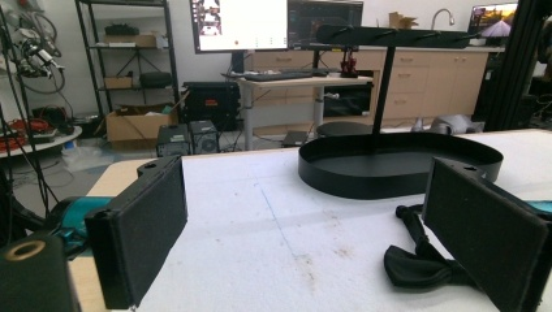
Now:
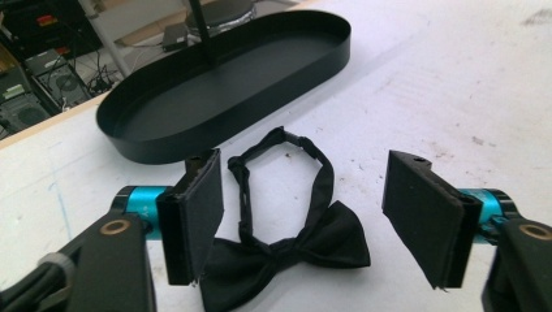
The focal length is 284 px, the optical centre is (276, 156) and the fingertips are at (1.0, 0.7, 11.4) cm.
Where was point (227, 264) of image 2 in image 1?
[408, 260]
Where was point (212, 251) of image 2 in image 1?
[393, 251]
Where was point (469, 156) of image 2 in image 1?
out of view
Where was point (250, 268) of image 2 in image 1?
[426, 270]
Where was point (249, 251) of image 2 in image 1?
[424, 258]
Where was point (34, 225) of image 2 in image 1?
[247, 201]
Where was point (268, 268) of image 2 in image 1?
[445, 272]
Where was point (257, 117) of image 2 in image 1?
[416, 190]
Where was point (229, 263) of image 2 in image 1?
[407, 260]
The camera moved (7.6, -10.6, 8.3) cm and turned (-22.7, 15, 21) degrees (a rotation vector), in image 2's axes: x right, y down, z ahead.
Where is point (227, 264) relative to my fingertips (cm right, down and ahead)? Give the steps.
Same point in image 1: (408, 260)
Lens distortion: small
Without the rotation = (408, 260) rotated by (22.7, -15, -21) degrees = (329, 107)
Parallax in y = 107 − 264 = -157 px
Pixels from centre = 107 − 156 = -49 px
Depth = (focal length × move down − pixels from centre × move ahead) / parallax = (284 × (-10.6) − (-49) × 8.3) / (-157) = (-3010.4 − (-406.7)) / (-157) = -2603.7 / (-157) = 16.6 cm
Right of the camera = (x − centre x) × depth / focal length = (227 − 276) × 16.6 / 284 = -2.9 cm
Down from the camera = (y − centre y) × depth / focal length = (264 − 156) × 16.6 / 284 = 6.3 cm
Offset = (right, down, depth) − fingertips = (-2.9, 6.3, 16.6) − (1.0, 0.7, 11.4) = (-3.9, 5.6, 5.2) cm
If I closed now, would that point be between the fingertips? no
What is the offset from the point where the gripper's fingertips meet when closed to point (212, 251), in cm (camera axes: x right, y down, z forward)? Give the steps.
Same point in image 1: (393, 251)
Lens distortion: small
Without the rotation = (393, 251) rotated by (22.7, -15, -21) degrees = (315, 104)
Parallax in y = 104 − 251 = -147 px
Pixels from centre = 104 − 156 = -52 px
Depth = (focal length × move down − pixels from centre × move ahead) / parallax = (284 × (-10.6) − (-52) × 8.3) / (-147) = (-3010.4 − (-431.6)) / (-147) = -2578.8 / (-147) = 17.5 cm
Right of the camera = (x − centre x) × depth / focal length = (212 − 276) × 17.5 / 284 = -3.9 cm
Down from the camera = (y − centre y) × depth / focal length = (251 − 156) × 17.5 / 284 = 5.9 cm
Offset = (right, down, depth) − fingertips = (-3.9, 5.9, 17.5) − (1.0, 0.7, 11.4) = (-4.9, 5.2, 6.1) cm
If I closed now, would that point be between the fingertips? no
